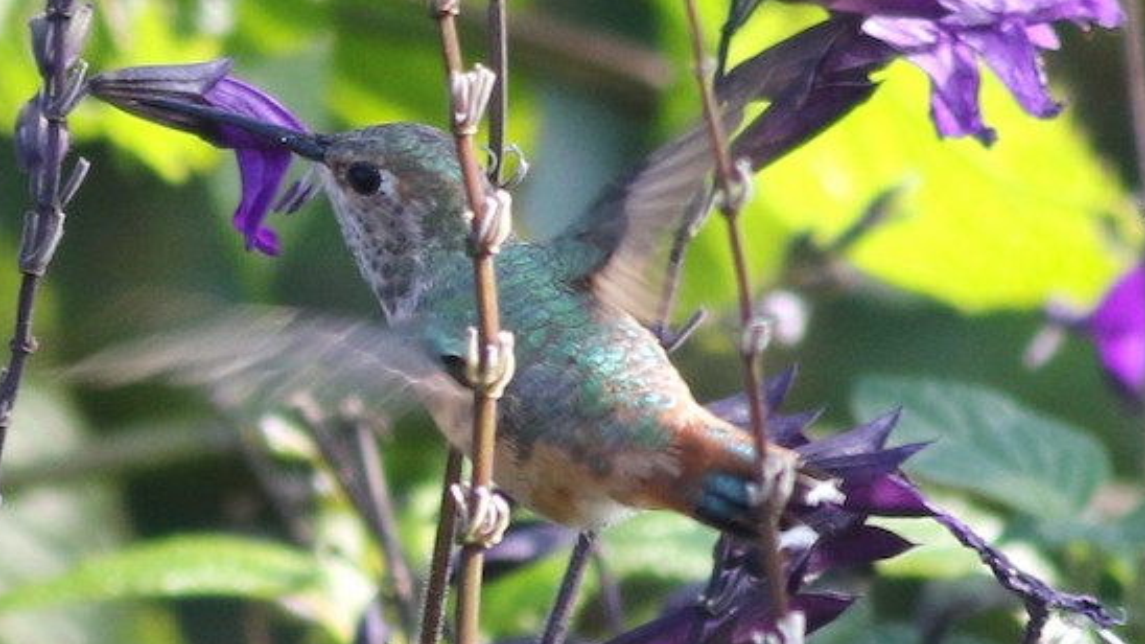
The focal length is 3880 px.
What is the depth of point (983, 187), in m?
0.708
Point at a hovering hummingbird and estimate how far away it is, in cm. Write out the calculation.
Location: (552, 304)
Endpoints: (101, 93), (792, 469)
Span in the image = sqrt((792 - 101)**2 + (469 - 93)**2) = 787 px
Physical span ~ 9.6 cm
Depth = focal length * physical span / span in the image = 3880 * 9.6 / 787 = 47.3 cm
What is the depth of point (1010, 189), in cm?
70.4
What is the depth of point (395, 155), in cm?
49.1
